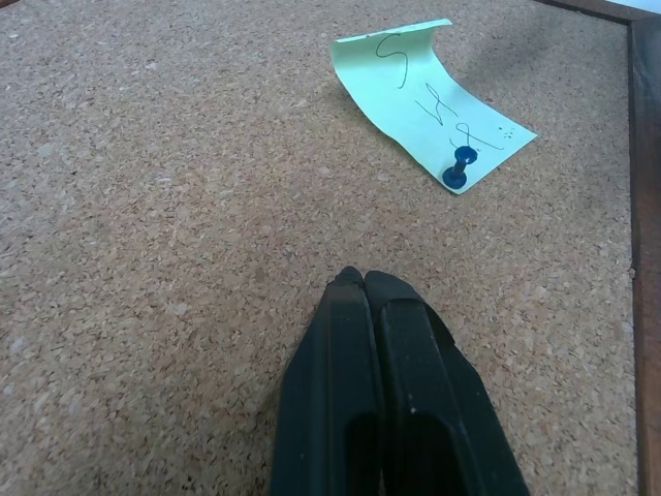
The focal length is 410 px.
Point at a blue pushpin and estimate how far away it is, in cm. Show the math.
Pixel: (465, 154)
Endpoints: (449, 187), (470, 146)
Apparent size = sqrt((470 - 449)^2 + (187 - 146)^2) = 46 px
Real size: about 1.4 cm
Depth = focal length * real size / apparent size = 410 * 1.4 / 46 = 12.5 cm
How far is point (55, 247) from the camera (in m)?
0.106
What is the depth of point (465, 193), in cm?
13.1
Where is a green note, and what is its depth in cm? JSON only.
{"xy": [388, 69], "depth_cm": 16.1}
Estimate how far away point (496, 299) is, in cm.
10.9
